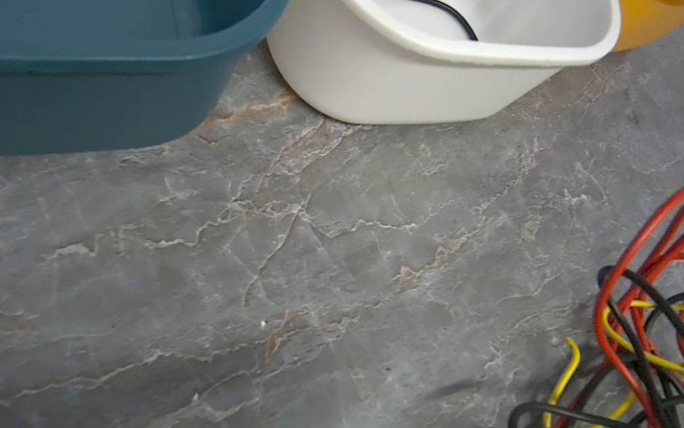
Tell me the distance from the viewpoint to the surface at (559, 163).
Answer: 28.3 cm.
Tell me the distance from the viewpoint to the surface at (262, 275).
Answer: 17.2 cm.
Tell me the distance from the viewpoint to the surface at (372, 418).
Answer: 17.2 cm.
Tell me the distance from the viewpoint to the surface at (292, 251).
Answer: 18.2 cm.
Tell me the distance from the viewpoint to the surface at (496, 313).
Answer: 21.9 cm.
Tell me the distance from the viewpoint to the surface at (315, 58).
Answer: 18.1 cm.
